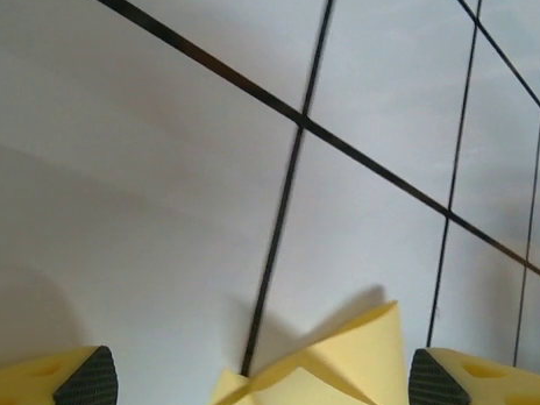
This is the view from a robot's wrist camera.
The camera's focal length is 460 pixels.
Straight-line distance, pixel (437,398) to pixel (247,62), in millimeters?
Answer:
96
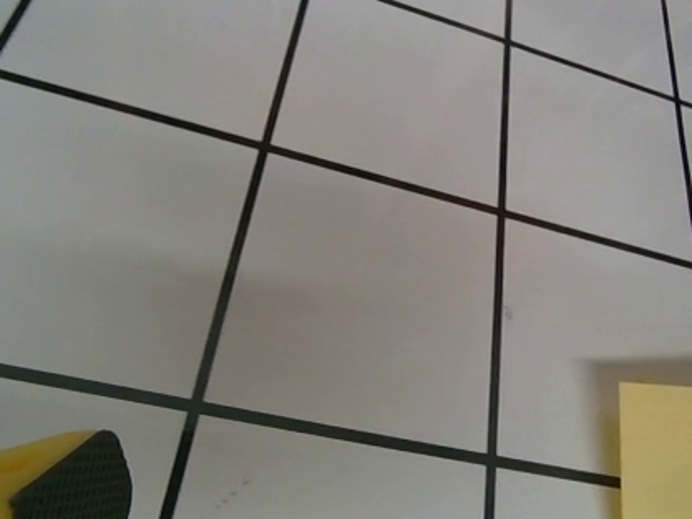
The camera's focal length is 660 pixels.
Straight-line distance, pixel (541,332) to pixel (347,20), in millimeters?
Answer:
162
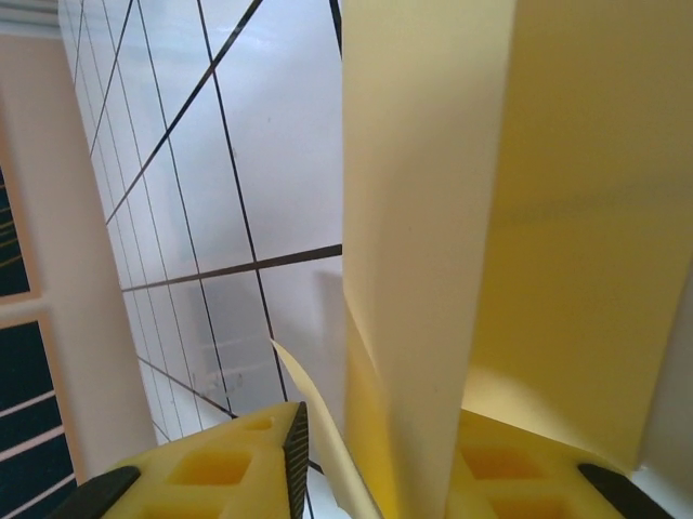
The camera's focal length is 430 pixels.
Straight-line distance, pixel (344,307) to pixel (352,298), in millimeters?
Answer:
6
